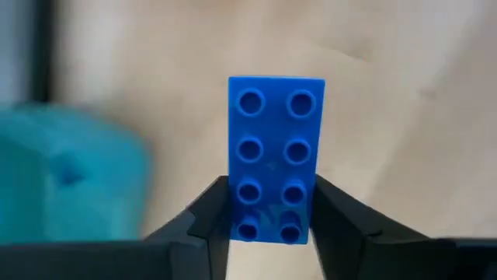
length estimate for the blue studded plastic brick at (275, 102) (millimetres): 61
the blue studded plastic brick at (275, 102) est. width (millimetres): 30
the blue studded plastic brick at (275, 102) camera distance (millimetres): 83
